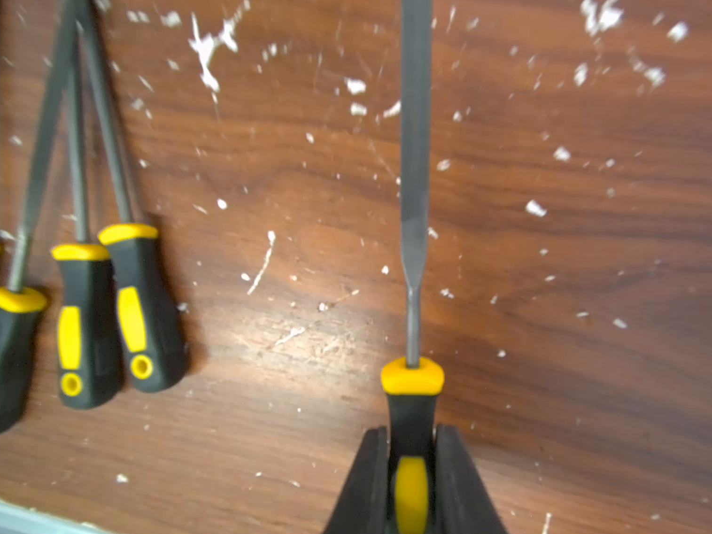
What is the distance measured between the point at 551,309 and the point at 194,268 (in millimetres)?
144

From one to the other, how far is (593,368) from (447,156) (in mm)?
93

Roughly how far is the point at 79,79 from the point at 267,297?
0.113 m

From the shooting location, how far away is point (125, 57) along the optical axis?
142 mm

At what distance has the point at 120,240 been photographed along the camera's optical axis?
0.437 ft

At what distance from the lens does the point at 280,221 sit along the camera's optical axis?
5.21 inches

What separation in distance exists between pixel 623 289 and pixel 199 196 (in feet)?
0.556

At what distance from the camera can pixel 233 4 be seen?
131 millimetres

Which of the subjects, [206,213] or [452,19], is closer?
[452,19]

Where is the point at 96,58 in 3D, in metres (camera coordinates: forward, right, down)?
(0.141, -0.104, -0.079)

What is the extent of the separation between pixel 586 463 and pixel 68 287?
21.4 cm

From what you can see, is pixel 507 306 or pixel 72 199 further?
pixel 72 199

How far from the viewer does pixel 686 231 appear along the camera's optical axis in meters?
0.102

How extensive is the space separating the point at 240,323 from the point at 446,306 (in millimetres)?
85

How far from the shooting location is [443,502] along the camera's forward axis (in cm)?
6.6

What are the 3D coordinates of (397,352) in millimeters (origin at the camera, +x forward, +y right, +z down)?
(125, 17, 32)

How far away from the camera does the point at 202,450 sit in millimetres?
146

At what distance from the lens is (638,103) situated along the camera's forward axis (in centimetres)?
10.3

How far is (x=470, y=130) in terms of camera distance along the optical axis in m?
0.115

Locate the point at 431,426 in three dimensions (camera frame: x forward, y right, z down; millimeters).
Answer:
(79, 20, 38)
